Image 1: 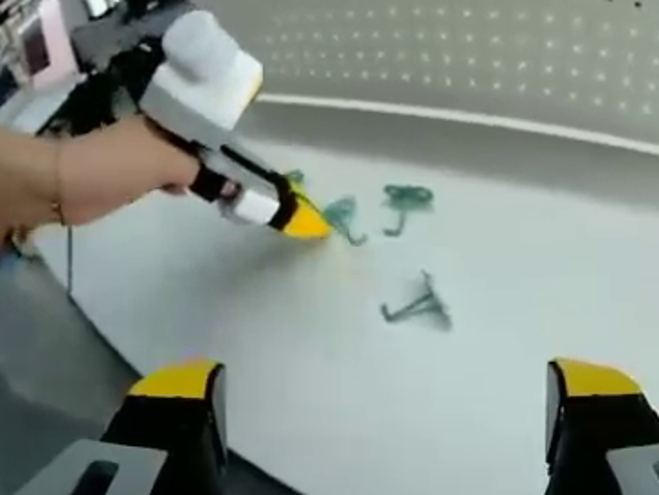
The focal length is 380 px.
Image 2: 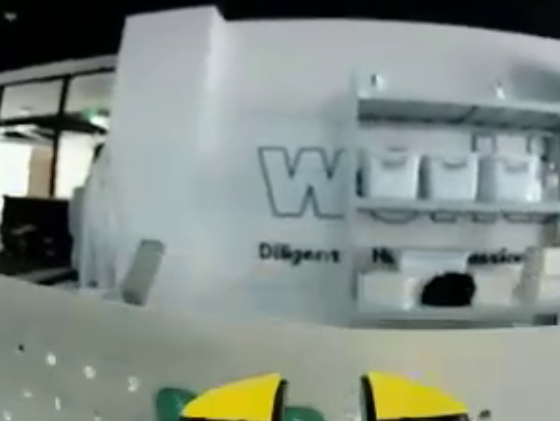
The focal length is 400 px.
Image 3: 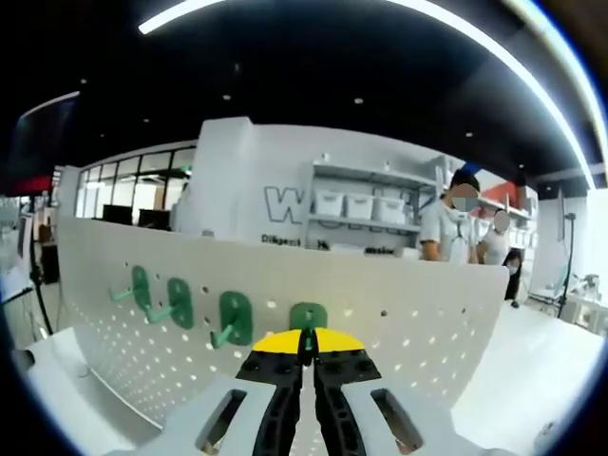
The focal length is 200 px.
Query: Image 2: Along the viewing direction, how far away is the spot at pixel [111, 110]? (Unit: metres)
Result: About 2.630 metres
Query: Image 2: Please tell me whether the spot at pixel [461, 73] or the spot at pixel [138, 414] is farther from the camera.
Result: The spot at pixel [461, 73]
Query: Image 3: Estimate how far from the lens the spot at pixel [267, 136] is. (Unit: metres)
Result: About 2.615 metres
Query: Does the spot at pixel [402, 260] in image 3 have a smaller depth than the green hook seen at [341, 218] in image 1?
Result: Yes
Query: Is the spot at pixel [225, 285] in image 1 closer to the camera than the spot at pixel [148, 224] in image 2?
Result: Yes
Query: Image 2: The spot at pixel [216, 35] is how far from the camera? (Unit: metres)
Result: About 2.666 metres
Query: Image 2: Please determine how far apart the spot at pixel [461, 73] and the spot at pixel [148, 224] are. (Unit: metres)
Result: About 2.343 metres
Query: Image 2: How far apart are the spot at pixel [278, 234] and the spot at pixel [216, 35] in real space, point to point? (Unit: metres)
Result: About 1.461 metres
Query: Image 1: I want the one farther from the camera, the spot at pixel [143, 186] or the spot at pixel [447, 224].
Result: The spot at pixel [447, 224]
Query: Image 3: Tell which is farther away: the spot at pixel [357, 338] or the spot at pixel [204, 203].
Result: The spot at pixel [204, 203]
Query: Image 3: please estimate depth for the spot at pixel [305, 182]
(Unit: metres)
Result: About 2.626 metres
